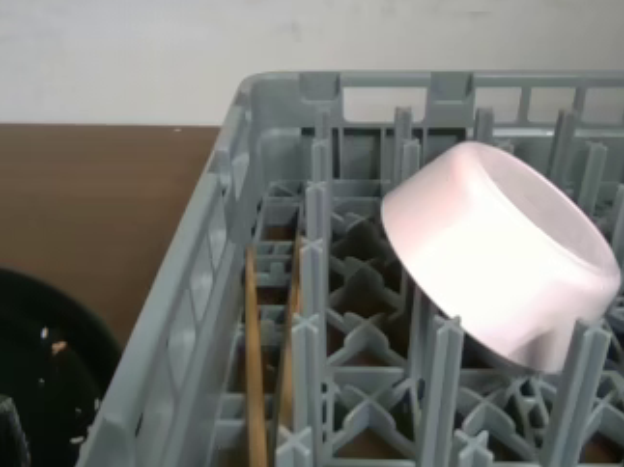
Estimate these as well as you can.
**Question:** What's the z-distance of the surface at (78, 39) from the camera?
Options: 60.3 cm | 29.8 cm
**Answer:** 60.3 cm

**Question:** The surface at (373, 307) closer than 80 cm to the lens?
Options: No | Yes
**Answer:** Yes

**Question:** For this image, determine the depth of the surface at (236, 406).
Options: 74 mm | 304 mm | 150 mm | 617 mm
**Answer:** 304 mm

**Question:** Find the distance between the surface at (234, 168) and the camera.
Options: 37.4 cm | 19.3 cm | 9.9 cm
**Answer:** 37.4 cm

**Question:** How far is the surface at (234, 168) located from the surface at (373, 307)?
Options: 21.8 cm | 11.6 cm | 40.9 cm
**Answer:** 11.6 cm

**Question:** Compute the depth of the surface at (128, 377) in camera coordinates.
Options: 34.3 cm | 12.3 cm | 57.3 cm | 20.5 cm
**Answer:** 20.5 cm

